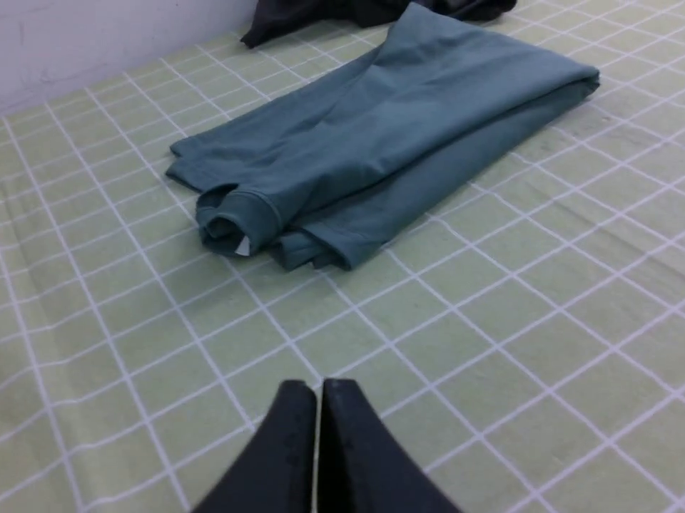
Query: how much deeper in the frame is the spot at (411, 72) than the spot at (414, 403)
Answer in millimeters. Use a full sentence.
Result: Relative to the spot at (414, 403), the spot at (411, 72) is further back by 237 mm.
Query: From this vantage point, how far off is the spot at (232, 407) in millimeters? Use a full sentence.
Result: The spot at (232, 407) appears at a camera distance of 367 mm.
Query: From where this photo was taken, how far away is the spot at (417, 293) in millimeters? Use a full sentence.
Result: By my estimate, the spot at (417, 293) is 421 mm from the camera.
Query: Can you tell how far the spot at (192, 282) is from the camera in millimeters? Use a full sentence.
Result: The distance from the camera to the spot at (192, 282) is 454 mm.
Query: Quick one: depth of the spot at (256, 147) in millimeters? Use a full sentence.
Result: Along the camera's viewing axis, the spot at (256, 147) is 563 mm out.
Query: Taking depth into account, what's the distance between the spot at (232, 407) and the spot at (192, 282) in millimeters? Use a full sentence.
Result: The segment joining the spot at (232, 407) and the spot at (192, 282) has a length of 120 mm.
Query: What's the camera's distance to the spot at (254, 422) in millimeters? Use a full sentence.
Result: The image puts the spot at (254, 422) at a depth of 357 mm.
Query: Checking: how far is the spot at (417, 293) from the spot at (256, 147) in millimeters? Use a full sentence.
Result: The actual distance between the spot at (417, 293) and the spot at (256, 147) is close to 223 mm.
